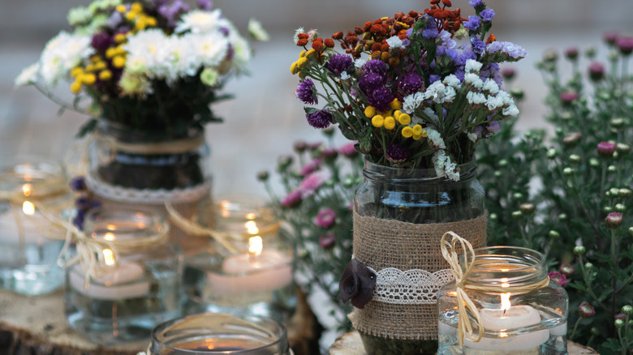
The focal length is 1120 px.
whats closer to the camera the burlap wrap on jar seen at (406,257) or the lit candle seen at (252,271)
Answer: The burlap wrap on jar
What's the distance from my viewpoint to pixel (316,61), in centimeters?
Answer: 79 centimeters
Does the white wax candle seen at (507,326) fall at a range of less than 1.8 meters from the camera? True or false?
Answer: True
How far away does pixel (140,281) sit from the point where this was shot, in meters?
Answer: 1.00 meters
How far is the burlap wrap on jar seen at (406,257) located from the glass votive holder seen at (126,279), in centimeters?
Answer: 29 centimeters
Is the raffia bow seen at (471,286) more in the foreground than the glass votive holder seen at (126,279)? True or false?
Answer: True
